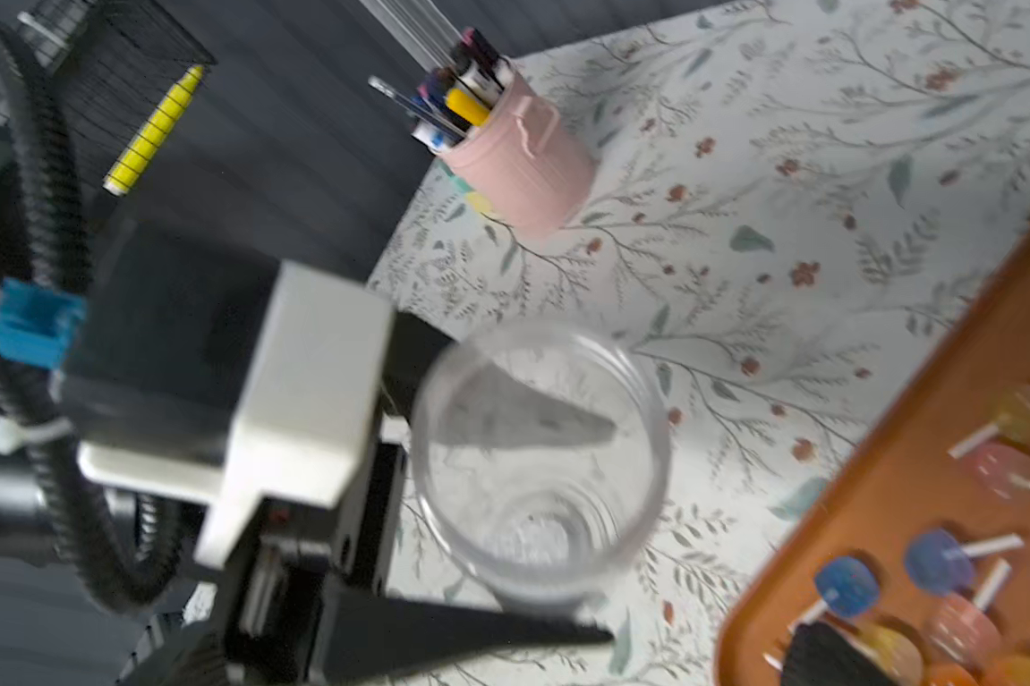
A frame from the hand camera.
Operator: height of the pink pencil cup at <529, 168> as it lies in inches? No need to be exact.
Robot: 4 inches
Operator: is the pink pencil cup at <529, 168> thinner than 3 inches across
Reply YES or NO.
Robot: NO
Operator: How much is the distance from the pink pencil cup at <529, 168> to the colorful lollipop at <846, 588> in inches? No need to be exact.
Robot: 13 inches
